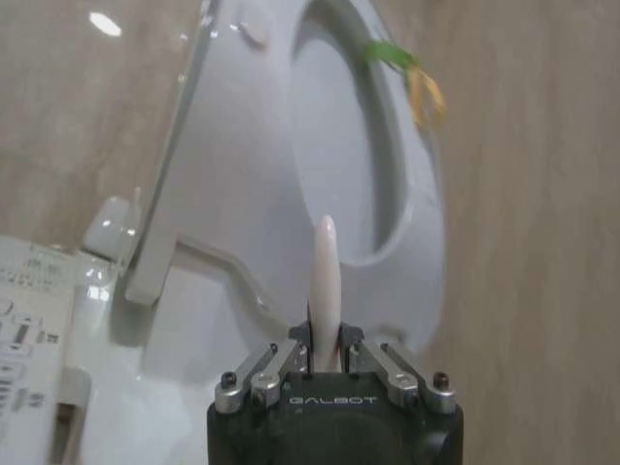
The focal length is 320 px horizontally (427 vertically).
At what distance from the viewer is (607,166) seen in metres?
0.580

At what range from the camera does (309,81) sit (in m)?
0.426

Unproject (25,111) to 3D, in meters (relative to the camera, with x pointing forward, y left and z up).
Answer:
(0.465, 0.415, 0.132)

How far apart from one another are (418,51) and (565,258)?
670 mm

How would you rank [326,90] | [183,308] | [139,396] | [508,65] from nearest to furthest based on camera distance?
[139,396] < [183,308] < [326,90] < [508,65]

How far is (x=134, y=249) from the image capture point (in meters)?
0.246

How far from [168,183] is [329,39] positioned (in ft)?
1.046

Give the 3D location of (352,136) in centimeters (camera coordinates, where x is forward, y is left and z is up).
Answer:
(46.9, -6.2, 10.6)

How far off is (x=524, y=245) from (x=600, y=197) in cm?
13.5

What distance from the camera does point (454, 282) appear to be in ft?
2.445

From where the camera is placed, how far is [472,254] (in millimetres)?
729

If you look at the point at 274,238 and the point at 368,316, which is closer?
the point at 274,238

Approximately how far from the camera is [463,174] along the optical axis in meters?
0.799

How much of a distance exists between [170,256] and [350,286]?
0.192 m

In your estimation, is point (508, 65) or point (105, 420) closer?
point (105, 420)

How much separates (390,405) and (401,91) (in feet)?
1.425

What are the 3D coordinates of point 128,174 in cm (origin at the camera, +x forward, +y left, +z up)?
(54.5, 31.3, 7.6)

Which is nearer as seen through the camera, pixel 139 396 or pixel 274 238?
pixel 139 396

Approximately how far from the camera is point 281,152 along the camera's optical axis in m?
0.295

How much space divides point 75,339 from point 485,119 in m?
0.880

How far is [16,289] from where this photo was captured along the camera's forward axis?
22.3cm

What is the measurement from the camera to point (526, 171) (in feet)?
2.250

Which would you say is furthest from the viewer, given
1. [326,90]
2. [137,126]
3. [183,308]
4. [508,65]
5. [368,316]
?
[508,65]
